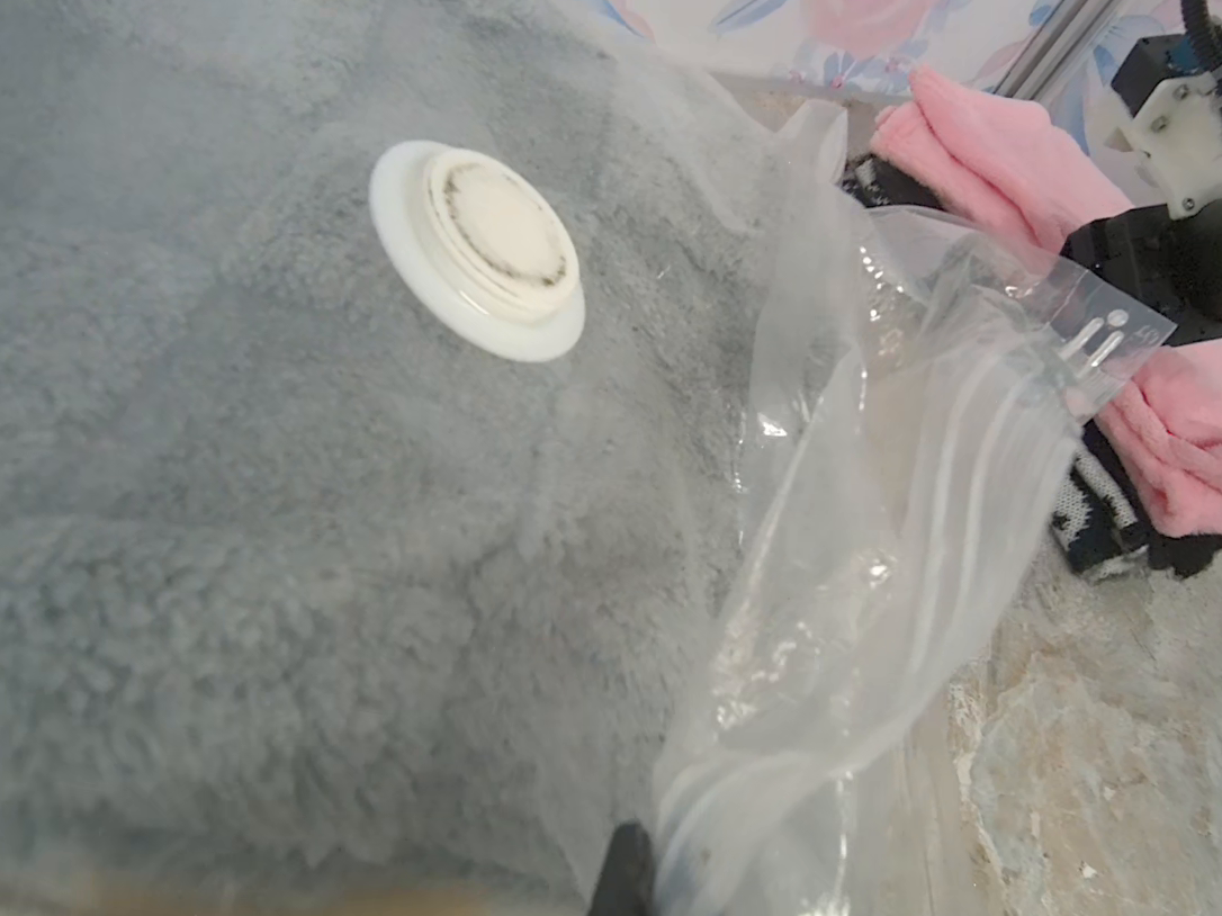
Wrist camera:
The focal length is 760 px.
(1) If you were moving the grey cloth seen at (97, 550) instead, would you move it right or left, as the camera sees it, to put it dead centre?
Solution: right
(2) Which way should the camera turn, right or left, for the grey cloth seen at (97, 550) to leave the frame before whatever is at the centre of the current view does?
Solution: right
